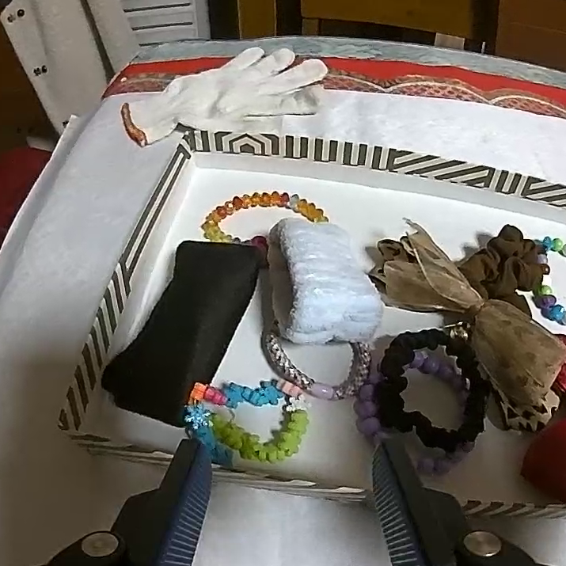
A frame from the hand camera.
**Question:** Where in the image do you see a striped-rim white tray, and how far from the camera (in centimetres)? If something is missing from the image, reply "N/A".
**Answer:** (377, 157), 31.9 centimeters

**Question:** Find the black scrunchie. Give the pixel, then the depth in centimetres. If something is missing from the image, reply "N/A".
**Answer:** (432, 386), 25.9 centimeters

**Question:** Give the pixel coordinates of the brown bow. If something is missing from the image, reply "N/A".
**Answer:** (484, 303)

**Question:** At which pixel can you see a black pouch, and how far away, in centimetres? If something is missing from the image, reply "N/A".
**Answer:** (187, 335), 24.2 centimeters

